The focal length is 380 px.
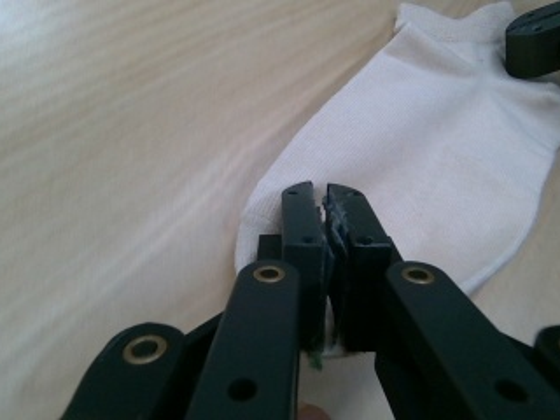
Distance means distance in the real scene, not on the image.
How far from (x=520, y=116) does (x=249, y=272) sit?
0.153 meters

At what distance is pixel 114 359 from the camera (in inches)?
2.20

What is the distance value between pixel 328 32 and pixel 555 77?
0.123 metres

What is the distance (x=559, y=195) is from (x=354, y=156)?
0.099m

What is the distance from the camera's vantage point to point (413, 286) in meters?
0.068

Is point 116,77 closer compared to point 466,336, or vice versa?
point 466,336

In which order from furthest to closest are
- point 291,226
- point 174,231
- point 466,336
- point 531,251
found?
point 531,251
point 174,231
point 291,226
point 466,336

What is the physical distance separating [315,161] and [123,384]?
76 mm

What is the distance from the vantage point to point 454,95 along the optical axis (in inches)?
6.03

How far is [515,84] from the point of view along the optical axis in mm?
169

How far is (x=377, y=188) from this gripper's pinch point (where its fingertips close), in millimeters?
25

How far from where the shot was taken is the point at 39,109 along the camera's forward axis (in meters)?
0.110

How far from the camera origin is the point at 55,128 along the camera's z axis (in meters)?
0.109

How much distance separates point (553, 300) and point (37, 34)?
193mm

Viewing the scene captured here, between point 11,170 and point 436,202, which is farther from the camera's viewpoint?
point 436,202

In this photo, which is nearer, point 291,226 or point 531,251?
point 291,226

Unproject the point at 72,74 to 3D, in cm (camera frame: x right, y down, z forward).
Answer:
(-6.4, -4.2, 11.8)

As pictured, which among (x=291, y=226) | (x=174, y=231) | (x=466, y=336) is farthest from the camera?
(x=174, y=231)

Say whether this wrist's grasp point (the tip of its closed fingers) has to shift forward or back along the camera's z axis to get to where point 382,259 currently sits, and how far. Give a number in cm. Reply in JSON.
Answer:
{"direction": "back", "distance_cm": 3.7}

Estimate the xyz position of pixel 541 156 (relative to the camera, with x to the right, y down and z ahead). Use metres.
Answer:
(0.108, -0.022, 0.154)

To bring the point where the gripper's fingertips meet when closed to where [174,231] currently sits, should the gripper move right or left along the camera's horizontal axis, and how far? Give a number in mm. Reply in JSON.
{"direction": "left", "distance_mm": 39}

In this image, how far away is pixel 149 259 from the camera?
100mm

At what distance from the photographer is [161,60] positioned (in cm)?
13.0

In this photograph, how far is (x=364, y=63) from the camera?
15.7cm

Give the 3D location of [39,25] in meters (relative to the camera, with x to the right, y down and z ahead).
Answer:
(-0.078, -0.060, 0.123)

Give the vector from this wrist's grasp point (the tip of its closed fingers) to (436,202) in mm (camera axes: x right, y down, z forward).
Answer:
(41, -10, 9)

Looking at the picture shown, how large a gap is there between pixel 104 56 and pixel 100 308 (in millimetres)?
82
